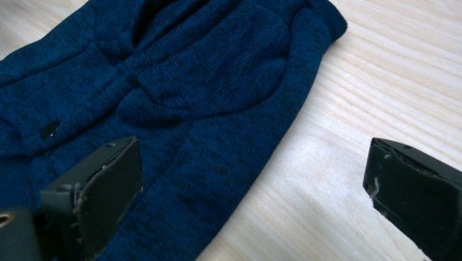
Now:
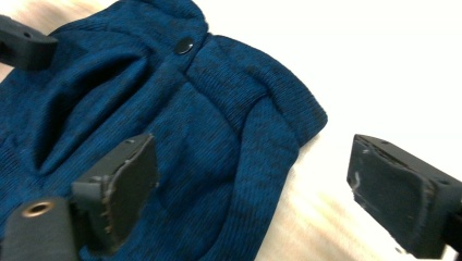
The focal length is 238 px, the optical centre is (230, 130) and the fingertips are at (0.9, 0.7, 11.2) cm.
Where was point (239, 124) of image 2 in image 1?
[289, 19]
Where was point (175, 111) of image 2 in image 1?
[242, 12]
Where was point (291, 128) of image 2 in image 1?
[325, 23]
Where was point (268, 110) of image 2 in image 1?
[309, 12]
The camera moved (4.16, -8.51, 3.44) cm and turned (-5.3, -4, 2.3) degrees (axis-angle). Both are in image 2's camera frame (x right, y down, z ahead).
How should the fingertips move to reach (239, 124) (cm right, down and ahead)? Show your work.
In image 1: (289, 19)
Lens distortion: small
With the camera's turn undone = (289, 19) rotated by (5.3, 4, -2.3) degrees = (305, -15)
Parallax in y = -15 - 124 = -139 px
Pixels from centre = -15 - 130 = -145 px
Depth = (focal length · move down - pixels from centre · move ahead) / parallax = (238 · (-8.51) - (-145) · 3.44) / (-139) = (-2025.38 - (-498.8)) / (-139) = -1526.58 / (-139) = 11.0 cm
Right of the camera = (x - centre x) · depth / focal length = (239 - 230) · 11.0 / 238 = 0.4 cm
Down from the camera = (y - centre y) · depth / focal length = (124 - 130) · 11.0 / 238 = -0.3 cm
Offset = (right, down, depth) - fingertips = (0.4, -0.3, 11.0) - (0.9, 0.7, 11.2) = (-0.5, -1.0, -0.2) cm
Between the fingers? yes
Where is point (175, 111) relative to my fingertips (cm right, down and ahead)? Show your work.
In image 1: (242, 12)
Lens distortion: small
With the camera's turn undone = (242, 12) rotated by (5.3, 4, -2.3) degrees = (254, -18)
Parallax in y = -18 - 111 = -129 px
Pixels from centre = -18 - 130 = -148 px
Depth = (focal length · move down - pixels from centre · move ahead) / parallax = (238 · (-8.51) - (-148) · 3.44) / (-129) = (-2025.38 - (-509.12)) / (-129) = -1516.26 / (-129) = 11.8 cm
Right of the camera = (x - centre x) · depth / focal length = (175 - 230) · 11.8 / 238 = -2.7 cm
Down from the camera = (y - centre y) · depth / focal length = (111 - 130) · 11.8 / 238 = -0.9 cm
Offset = (right, down, depth) - fingertips = (-2.7, -0.9, 11.8) - (0.9, 0.7, 11.2) = (-3.6, -1.6, 0.6) cm
Between the fingers? maybe
